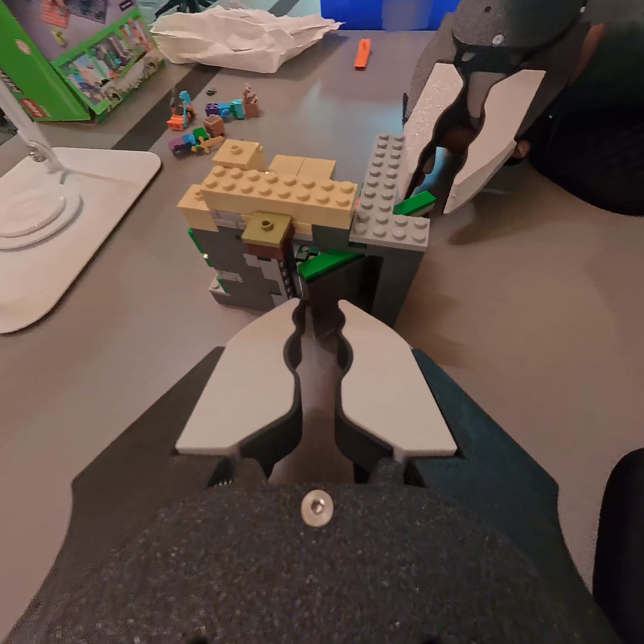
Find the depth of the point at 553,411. The point at 553,411 sits about 6.1 inches away.
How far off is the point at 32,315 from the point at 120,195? Somewhere around 5.4 inches.
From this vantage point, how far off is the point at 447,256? About 8.4 inches from the camera.
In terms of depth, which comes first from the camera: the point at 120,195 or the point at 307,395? It's the point at 307,395.
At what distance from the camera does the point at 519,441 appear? 5.8 inches.
